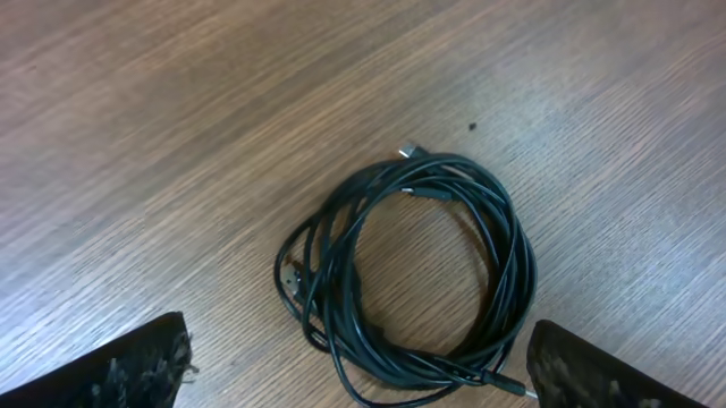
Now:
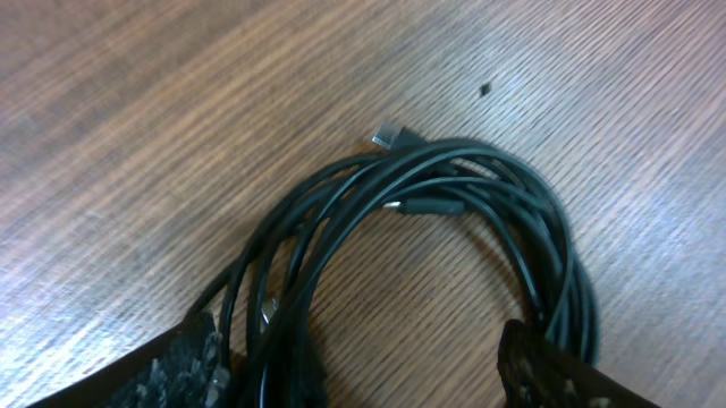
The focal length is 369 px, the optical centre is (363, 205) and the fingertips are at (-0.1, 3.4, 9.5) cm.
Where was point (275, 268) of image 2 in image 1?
[335, 221]
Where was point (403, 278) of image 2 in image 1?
[411, 237]
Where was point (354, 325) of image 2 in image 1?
[379, 262]
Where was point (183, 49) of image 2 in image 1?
[294, 94]
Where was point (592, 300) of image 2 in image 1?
[533, 264]
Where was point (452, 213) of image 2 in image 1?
[443, 199]
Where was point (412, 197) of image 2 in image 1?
[418, 186]
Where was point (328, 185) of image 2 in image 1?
[369, 176]
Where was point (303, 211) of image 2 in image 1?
[354, 190]
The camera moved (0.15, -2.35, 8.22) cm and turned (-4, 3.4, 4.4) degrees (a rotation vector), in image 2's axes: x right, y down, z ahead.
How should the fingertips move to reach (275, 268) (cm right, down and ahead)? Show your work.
Same point in image 1: (335, 221)
Lens distortion: small
Corrected for the turn = (335, 221) rotated by (4, -3.4, -4.4) degrees = (313, 198)
Shift in y = 198 - 268 = -70 px
Pixels from centre = 198 - 205 = -7 px
Depth = (focal length × move down - pixels from centre × move ahead) / shift = (369 × (-2.35) - (-7) × 8.22) / (-70) = (-867.15 - (-57.54)) / (-70) = -809.61 / (-70) = 11.6 cm
Right of the camera = (x - centre x) × depth / focal length = (275 - 363) × 11.6 / 369 = -2.8 cm
Down from the camera = (y - centre y) × depth / focal length = (268 - 205) × 11.6 / 369 = 2.0 cm
Offset = (right, down, depth) - fingertips = (-2.8, 2.0, 11.6) - (-0.1, 3.4, 9.5) = (-2.7, -1.4, 2.1) cm
Would closing now pinch that exact spot? no
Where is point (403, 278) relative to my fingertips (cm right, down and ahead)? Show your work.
Same point in image 1: (411, 237)
Lens distortion: small
Corrected for the turn = (411, 237) rotated by (4, -3.4, -4.4) degrees = (390, 208)
Shift in y = 208 - 278 = -70 px
Pixels from centre = 208 - 205 = 3 px
Depth = (focal length × move down - pixels from centre × move ahead) / shift = (369 × (-2.35) - 3 × 8.22) / (-70) = (-867.15 - 24.66) / (-70) = -891.81 / (-70) = 12.7 cm
Right of the camera = (x - centre x) × depth / focal length = (403 - 363) × 12.7 / 369 = 1.4 cm
Down from the camera = (y - centre y) × depth / focal length = (278 - 205) × 12.7 / 369 = 2.5 cm
Offset = (right, down, depth) - fingertips = (1.4, 2.5, 12.7) - (-0.1, 3.4, 9.5) = (1.5, -0.9, 3.2) cm
Would closing now pinch that exact spot? no
